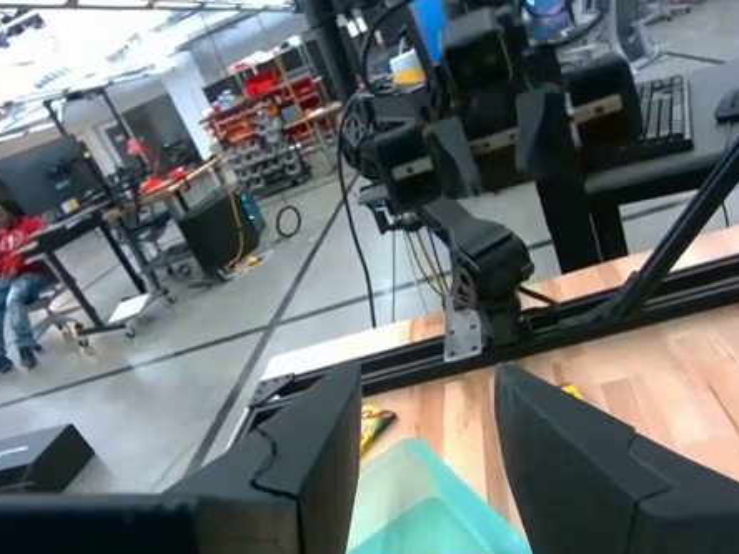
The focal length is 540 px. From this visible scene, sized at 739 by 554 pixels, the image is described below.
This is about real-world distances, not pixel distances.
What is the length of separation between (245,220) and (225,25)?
81.00 inches

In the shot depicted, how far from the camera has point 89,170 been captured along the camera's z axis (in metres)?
4.061

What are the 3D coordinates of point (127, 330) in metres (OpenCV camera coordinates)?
(-1.839, 0.408, 4.107)

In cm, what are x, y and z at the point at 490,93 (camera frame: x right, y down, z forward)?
(8.9, -13.4, 39.6)

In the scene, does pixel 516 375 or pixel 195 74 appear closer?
pixel 516 375

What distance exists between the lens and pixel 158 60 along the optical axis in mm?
5281

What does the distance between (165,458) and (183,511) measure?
2.637m

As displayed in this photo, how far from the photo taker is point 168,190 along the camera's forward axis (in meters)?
4.293

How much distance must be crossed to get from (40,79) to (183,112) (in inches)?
49.37

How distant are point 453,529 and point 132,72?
18.678 ft

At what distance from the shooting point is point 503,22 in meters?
0.375

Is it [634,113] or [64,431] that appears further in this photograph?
[64,431]

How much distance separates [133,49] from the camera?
17.089 ft

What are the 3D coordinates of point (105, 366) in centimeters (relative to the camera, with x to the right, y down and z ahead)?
(-180.6, 61.8, 369.4)

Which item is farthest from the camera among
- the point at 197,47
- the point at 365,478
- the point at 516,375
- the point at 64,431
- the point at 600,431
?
the point at 197,47

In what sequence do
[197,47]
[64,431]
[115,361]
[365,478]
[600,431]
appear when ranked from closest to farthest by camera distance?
[600,431] → [365,478] → [64,431] → [115,361] → [197,47]

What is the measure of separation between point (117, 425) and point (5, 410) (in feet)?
4.660

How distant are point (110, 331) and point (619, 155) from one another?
425.2 centimetres

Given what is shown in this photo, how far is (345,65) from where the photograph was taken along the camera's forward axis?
1052 mm

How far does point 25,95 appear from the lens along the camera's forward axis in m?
4.970

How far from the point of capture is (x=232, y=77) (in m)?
5.427

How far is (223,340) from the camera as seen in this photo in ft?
10.856

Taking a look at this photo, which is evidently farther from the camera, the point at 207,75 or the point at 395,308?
the point at 207,75
